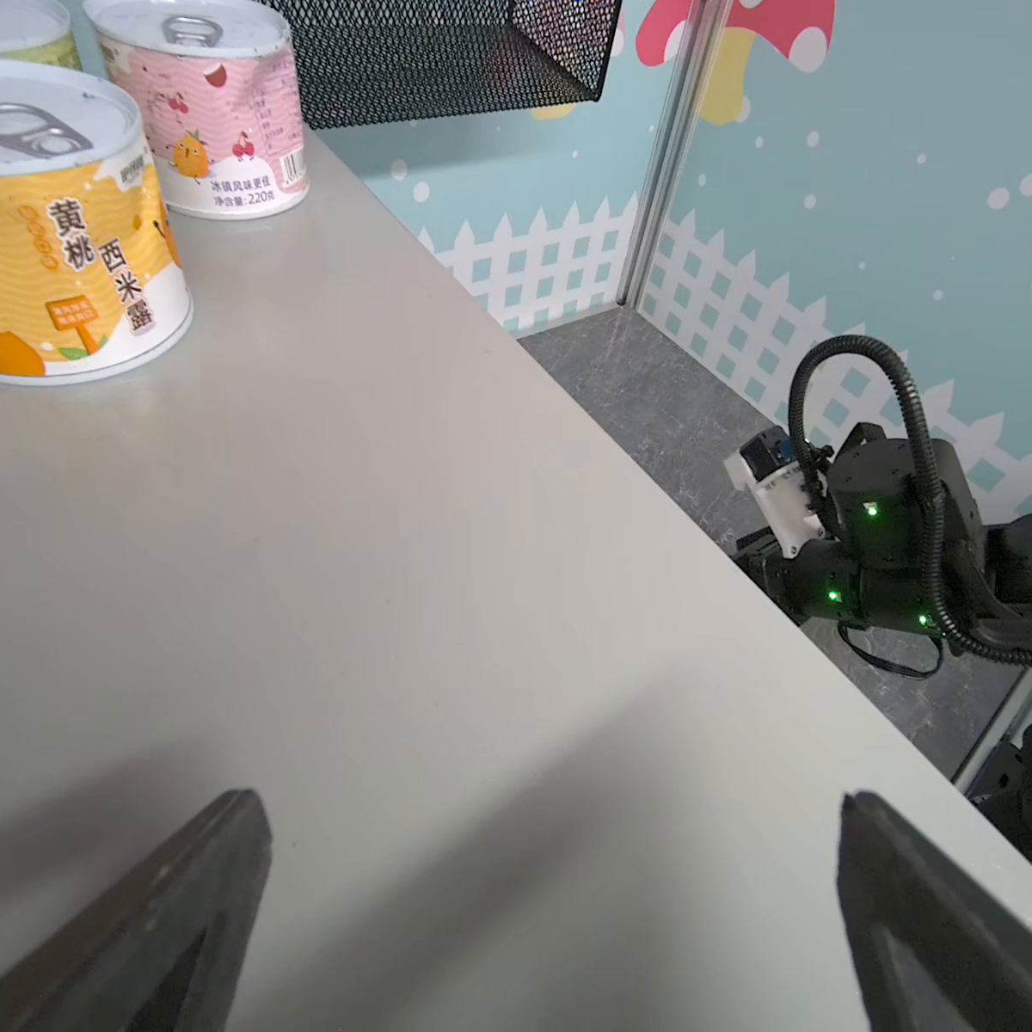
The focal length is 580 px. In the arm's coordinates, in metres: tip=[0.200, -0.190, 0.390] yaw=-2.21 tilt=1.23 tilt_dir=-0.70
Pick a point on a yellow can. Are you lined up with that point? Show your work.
Yellow can: at (4, 191)
Going straight down, the gripper lands at: (516, 882)
Gap right in the picture ~ -0.141 m
Gap up in the picture ~ 0.128 m
Picture right, in the arm's axes = (cos(yaw), sin(yaw)) = (cos(-2.21), sin(-2.21)) = (-0.597, -0.803)
Picture up, in the arm's axes = (-sin(yaw), cos(yaw)) = (0.803, -0.597)
Move = gap right * picture right + gap up * picture up = -0.141 * (-0.597, -0.803) + 0.128 * (0.803, -0.597) = (0.187, 0.037) m
Goal = tip + move = (0.200, -0.190) + (0.187, 0.037) = (0.387, -0.153) m
Distance to move = sqrt(0.187**2 + 0.037**2) = 0.191 m
Lined up (within 0.02 m)? 0.191 >= 0.02, so no
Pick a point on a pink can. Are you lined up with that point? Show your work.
Pink can: at (199, 58)
Going straight down, the gripper lands at: (516, 882)
Gap right in the picture ~ -0.134 m
Gap up in the picture ~ 0.238 m
Picture right, in the arm's axes = (cos(yaw), sin(yaw)) = (cos(-2.21), sin(-2.21)) = (-0.597, -0.803)
Picture up, in the arm's axes = (-sin(yaw), cos(yaw)) = (0.803, -0.597)
Move = gap right * picture right + gap up * picture up = -0.134 * (-0.597, -0.803) + 0.238 * (0.803, -0.597) = (0.271, -0.034) m
Goal = tip + move = (0.200, -0.190) + (0.271, -0.034) = (0.471, -0.224) m
Distance to move = sqrt(0.271**2 + (-0.034)**2) = 0.273 m
Lined up (within 0.02 m)? 0.273 >= 0.02, so no
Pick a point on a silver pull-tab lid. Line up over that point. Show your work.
Silver pull-tab lid: at (21, 126)
Going straight down, the gripper lands at: (516, 882)
Gap right in the picture ~ -0.152 m
Gap up in the picture ~ 0.155 m
Picture right, in the arm's axes = (cos(yaw), sin(yaw)) = (cos(-2.21), sin(-2.21)) = (-0.597, -0.803)
Picture up, in the arm's axes = (-sin(yaw), cos(yaw)) = (0.803, -0.597)
Move = gap right * picture right + gap up * picture up = -0.152 * (-0.597, -0.803) + 0.155 * (0.803, -0.597) = (0.215, 0.030) m
Goal = tip + move = (0.200, -0.190) + (0.215, 0.030) = (0.415, -0.160) m
Distance to move = sqrt(0.215**2 + 0.030**2) = 0.217 m
Lined up before moving (within 0.02 m)? 0.217 >= 0.02, so no
